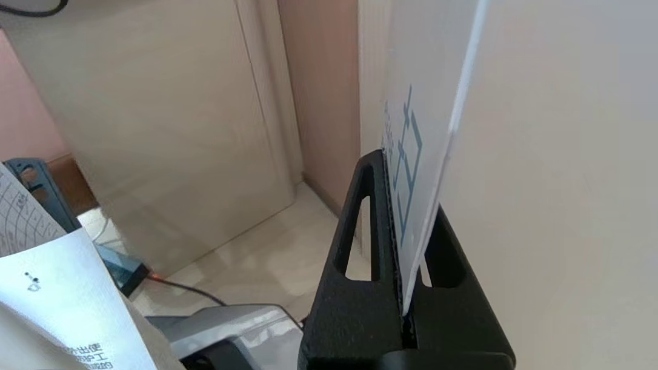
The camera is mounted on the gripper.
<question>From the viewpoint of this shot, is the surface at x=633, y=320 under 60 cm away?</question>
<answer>Yep</answer>
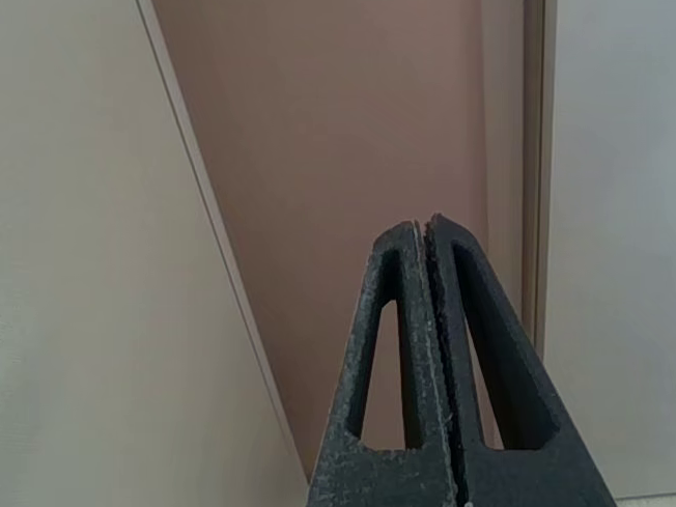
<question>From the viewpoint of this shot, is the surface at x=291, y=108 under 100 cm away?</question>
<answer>Yep</answer>
